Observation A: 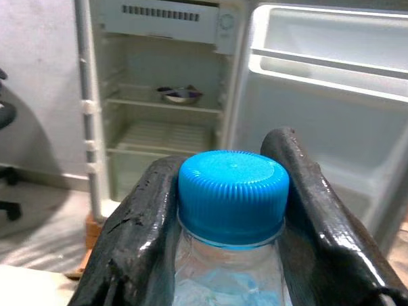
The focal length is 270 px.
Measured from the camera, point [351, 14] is 528 mm away.
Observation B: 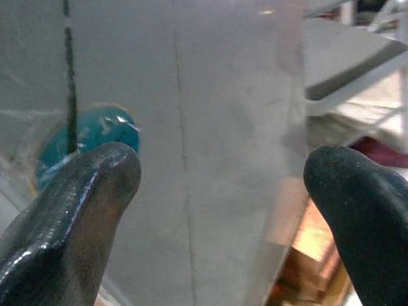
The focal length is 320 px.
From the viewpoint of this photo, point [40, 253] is 57 mm away.
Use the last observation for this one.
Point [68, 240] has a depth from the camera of 60 mm.
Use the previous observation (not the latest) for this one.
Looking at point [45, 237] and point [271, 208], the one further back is point [45, 237].
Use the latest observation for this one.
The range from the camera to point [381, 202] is 68 mm.
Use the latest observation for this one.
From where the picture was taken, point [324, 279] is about 769 mm away.
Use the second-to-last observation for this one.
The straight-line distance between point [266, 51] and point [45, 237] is 1124 mm.
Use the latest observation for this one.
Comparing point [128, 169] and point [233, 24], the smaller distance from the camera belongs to point [128, 169].
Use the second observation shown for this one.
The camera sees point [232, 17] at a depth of 315 mm.
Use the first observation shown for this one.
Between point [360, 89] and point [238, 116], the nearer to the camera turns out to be point [360, 89].
